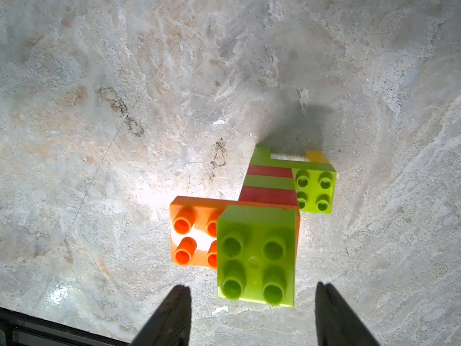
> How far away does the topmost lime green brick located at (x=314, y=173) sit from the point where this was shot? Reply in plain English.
About 18.4 centimeters.
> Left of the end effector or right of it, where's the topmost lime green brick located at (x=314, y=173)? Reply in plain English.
Right for the topmost lime green brick located at (x=314, y=173).
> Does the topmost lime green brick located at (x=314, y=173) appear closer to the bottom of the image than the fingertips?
No.
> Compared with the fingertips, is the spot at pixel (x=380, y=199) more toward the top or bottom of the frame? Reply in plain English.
The spot at pixel (x=380, y=199) is closer to the top edge than the fingertips.
